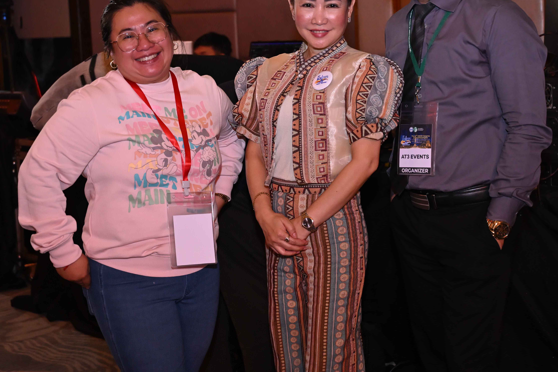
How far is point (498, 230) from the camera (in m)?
2.50
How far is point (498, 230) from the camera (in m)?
2.50
